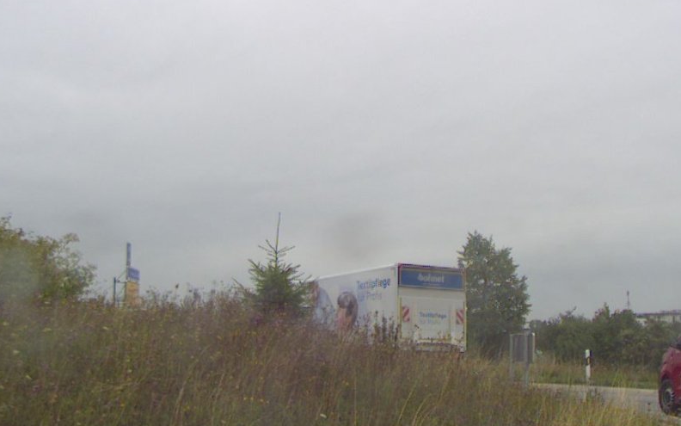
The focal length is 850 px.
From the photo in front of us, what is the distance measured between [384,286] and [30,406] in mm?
19895

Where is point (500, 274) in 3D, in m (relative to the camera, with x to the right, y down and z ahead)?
(7.51, 2.75, 39.74)

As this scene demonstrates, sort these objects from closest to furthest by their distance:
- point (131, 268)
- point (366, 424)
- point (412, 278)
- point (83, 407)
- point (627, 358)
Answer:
point (83, 407)
point (366, 424)
point (412, 278)
point (627, 358)
point (131, 268)

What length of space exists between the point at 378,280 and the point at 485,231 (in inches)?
567

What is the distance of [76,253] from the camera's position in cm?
1342

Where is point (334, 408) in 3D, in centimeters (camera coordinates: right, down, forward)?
(-5, 180, 800)

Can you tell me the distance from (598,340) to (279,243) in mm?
26225

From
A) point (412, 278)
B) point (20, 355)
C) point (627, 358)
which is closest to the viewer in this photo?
point (20, 355)

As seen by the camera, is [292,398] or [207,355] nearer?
[292,398]

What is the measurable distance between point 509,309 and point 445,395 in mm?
31523

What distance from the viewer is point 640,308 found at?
36374 millimetres

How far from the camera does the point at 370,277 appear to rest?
26273mm

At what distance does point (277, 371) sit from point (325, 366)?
0.84 meters

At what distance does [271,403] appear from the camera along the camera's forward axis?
7538 mm

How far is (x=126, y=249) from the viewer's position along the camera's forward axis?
35.4 metres

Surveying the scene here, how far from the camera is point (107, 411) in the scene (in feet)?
19.7

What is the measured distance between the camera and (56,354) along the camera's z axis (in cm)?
709

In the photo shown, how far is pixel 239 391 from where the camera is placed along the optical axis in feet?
25.2

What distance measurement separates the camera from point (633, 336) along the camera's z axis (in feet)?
111

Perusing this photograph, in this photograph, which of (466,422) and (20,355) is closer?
(20,355)

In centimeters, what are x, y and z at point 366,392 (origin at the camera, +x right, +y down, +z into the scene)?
(28, 182, 878)

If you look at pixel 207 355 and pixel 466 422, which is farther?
pixel 466 422

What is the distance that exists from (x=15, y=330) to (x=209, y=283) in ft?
13.6
